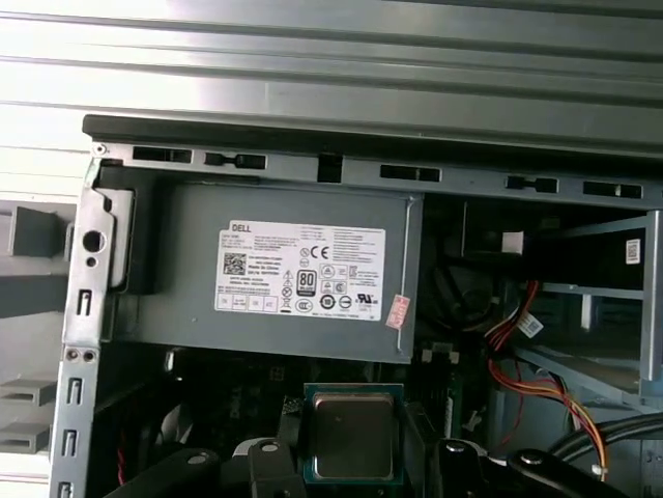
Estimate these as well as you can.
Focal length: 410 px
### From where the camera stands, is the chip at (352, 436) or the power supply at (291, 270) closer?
chip

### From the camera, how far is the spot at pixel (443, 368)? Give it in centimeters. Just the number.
31.9

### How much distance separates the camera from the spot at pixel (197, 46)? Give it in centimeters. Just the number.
35.9

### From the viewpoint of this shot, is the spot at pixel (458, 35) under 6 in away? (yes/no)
No

